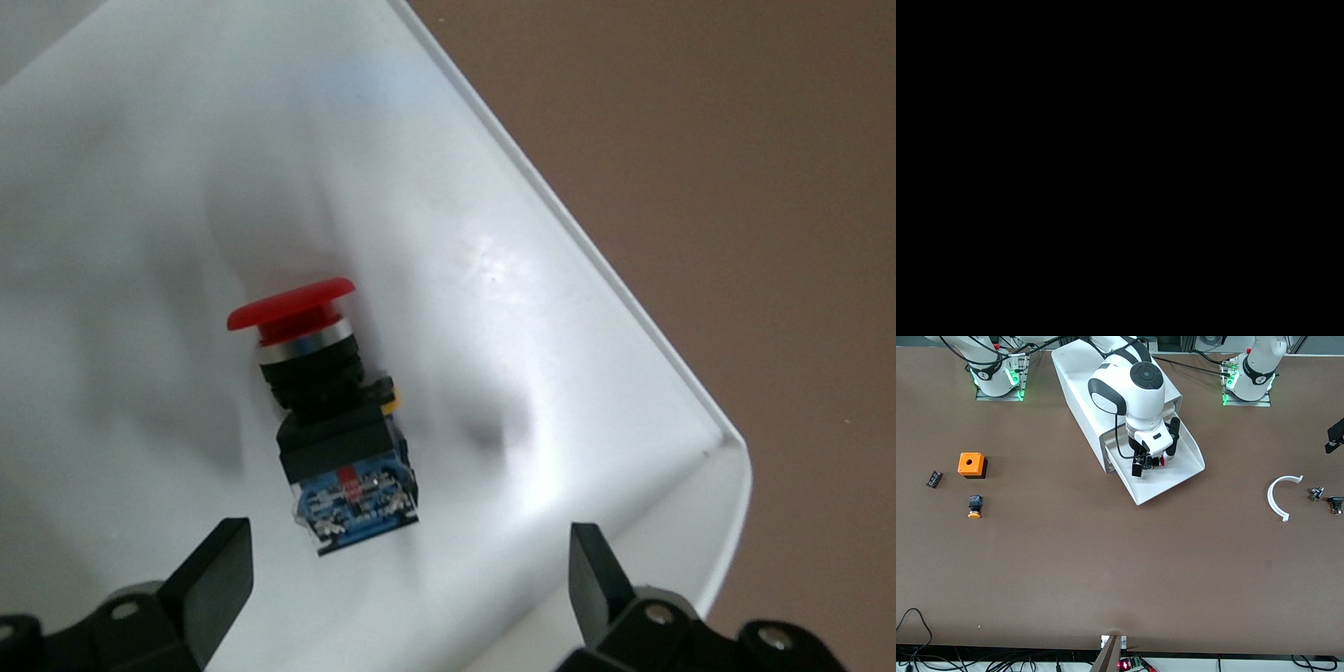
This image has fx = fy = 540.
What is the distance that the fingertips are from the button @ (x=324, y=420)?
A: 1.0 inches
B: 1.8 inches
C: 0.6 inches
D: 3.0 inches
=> B
